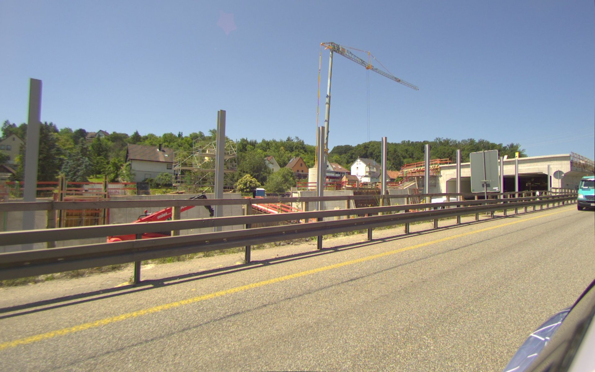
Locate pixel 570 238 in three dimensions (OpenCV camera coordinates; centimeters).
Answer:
(780, 152, 866)

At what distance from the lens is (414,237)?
8.94 metres

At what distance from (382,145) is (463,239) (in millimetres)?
9411

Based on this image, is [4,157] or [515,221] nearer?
[515,221]

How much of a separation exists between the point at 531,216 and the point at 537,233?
6.96 metres

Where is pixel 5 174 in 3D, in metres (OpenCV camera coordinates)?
(-58.19, -1.58, 62.09)

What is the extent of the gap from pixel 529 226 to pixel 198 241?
16762 millimetres

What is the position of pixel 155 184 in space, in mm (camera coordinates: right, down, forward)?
(-34669, 538, 77318)

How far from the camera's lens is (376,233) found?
379 inches

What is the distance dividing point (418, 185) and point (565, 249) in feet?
185

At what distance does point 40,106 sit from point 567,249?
13.2m

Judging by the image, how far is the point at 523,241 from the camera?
8.26 metres

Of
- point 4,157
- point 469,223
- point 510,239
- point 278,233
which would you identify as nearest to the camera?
point 510,239

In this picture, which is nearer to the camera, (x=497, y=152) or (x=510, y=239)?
(x=510, y=239)

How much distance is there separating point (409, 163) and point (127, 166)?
6618 centimetres

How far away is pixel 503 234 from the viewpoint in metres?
9.48

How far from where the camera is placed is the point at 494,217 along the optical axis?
14404 millimetres

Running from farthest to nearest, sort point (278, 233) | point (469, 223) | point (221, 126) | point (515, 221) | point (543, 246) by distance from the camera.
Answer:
point (278, 233), point (515, 221), point (469, 223), point (221, 126), point (543, 246)

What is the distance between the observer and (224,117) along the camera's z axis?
35.7ft

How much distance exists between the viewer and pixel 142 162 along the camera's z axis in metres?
77.1

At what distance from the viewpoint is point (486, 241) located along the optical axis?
827 cm

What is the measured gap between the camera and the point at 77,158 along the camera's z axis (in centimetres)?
4918
